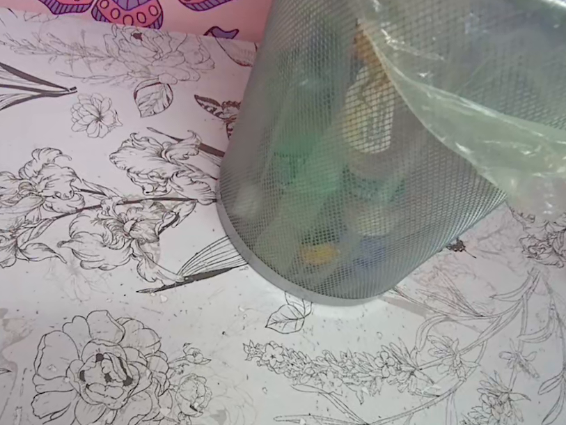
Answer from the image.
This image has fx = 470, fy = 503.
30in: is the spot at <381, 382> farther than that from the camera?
No.

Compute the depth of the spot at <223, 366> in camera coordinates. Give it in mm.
Approximately 380mm.

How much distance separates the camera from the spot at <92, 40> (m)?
Approximately 0.564m.

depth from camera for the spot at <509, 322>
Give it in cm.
Approximately 54.3cm.

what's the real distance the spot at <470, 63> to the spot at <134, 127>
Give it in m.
Approximately 0.348m.

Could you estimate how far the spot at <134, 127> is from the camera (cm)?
Approximately 50.3cm.

